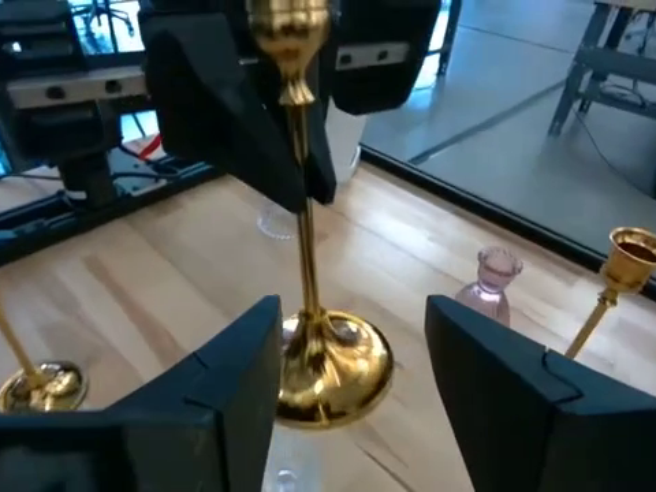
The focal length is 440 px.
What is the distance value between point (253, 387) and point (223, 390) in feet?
0.039

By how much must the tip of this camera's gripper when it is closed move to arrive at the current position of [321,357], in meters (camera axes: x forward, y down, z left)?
(0.036, 0.018, 0.011)

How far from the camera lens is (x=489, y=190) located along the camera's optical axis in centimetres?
232.7

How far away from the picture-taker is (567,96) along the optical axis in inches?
112.52

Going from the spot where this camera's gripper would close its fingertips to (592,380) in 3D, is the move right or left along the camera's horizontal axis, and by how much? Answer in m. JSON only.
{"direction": "right", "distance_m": 0.030}

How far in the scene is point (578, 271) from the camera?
52.7cm

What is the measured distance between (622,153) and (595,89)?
454mm

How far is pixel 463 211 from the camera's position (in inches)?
24.01

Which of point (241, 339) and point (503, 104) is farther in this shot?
point (503, 104)

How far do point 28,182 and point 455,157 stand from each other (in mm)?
2349

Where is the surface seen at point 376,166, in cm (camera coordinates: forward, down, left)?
(69.0, -12.4, -7.5)

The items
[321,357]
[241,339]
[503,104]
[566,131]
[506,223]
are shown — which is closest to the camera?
[241,339]

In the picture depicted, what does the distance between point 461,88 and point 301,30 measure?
144.86 inches

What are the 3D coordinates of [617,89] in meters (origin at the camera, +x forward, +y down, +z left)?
(2.804, -0.987, -1.824)

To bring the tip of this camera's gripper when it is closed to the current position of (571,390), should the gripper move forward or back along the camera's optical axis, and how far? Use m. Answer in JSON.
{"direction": "back", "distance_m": 0.046}

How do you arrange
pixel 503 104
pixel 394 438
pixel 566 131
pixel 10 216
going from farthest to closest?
pixel 503 104 → pixel 566 131 → pixel 10 216 → pixel 394 438

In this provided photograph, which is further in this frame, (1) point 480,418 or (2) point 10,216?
(2) point 10,216

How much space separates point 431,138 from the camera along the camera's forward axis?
9.039ft

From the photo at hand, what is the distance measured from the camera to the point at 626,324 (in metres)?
0.465

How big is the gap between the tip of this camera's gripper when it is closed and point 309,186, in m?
0.059

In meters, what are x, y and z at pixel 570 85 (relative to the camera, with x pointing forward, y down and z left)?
(2.816, -1.018, -1.537)

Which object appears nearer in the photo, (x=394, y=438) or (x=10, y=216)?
(x=394, y=438)

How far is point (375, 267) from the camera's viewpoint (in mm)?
508

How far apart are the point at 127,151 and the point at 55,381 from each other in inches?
13.59

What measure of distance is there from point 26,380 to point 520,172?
2568mm

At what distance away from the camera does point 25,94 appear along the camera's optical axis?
0.157 metres

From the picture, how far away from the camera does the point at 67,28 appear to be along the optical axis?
160 millimetres
